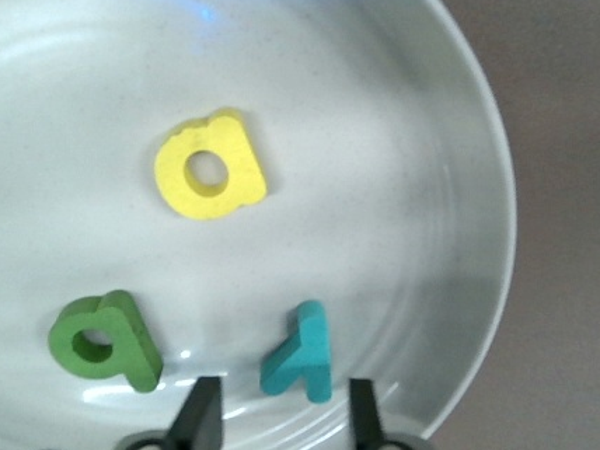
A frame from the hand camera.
The distance of the round beige plate at (x=460, y=128) from the surface at (x=523, y=248) is about 0.060 meters.
The distance of the surface at (x=583, y=355) from the surface at (x=285, y=230) is about 0.122 meters.
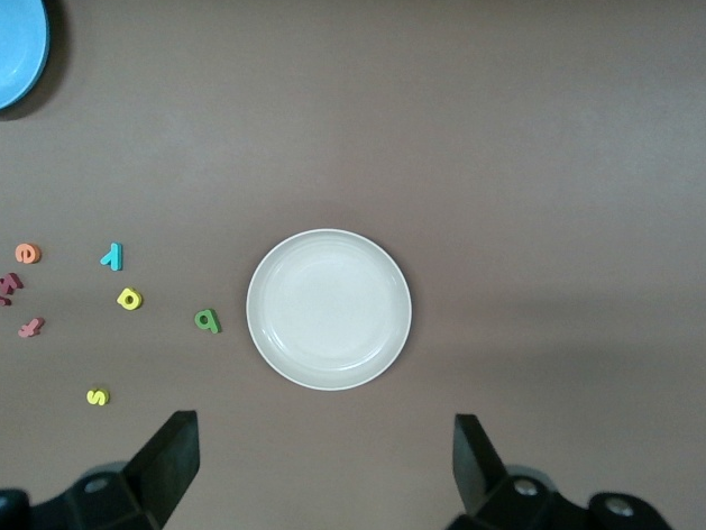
The distance of the beige plate at (x=330, y=310) from the surface at (x=251, y=61) is about 0.312 meters.
The distance of the surface at (x=156, y=375) from the surface at (x=565, y=501) is about 0.568 meters.
